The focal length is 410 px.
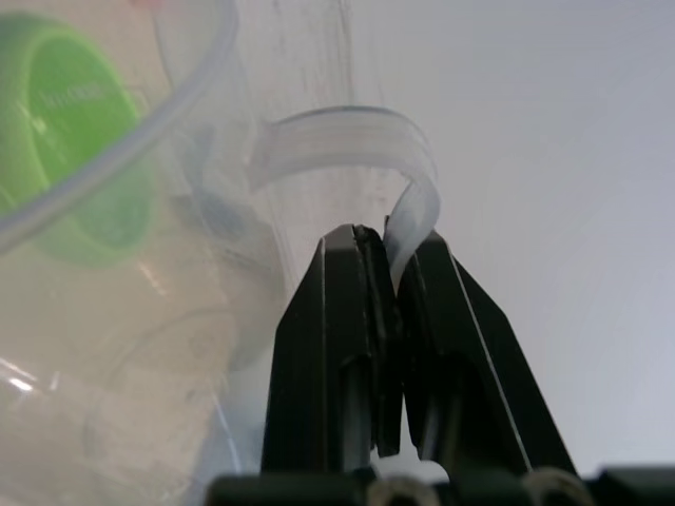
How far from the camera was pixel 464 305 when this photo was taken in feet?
0.208

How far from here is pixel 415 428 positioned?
0.066m

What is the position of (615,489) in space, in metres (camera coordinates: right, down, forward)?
(0.037, 0.032, 0.054)

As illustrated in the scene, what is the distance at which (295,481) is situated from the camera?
0.052m

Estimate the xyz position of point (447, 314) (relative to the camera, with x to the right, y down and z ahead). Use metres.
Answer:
(0.016, 0.010, 0.062)

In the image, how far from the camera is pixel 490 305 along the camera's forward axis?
65 mm

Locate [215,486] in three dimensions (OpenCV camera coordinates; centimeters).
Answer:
(-1.5, 2.9, 4.9)

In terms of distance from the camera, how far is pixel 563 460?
5.7 centimetres

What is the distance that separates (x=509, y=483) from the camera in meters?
0.054

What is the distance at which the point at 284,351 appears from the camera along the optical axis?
0.061 meters

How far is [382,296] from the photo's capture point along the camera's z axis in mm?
67

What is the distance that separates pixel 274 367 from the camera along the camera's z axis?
0.061m
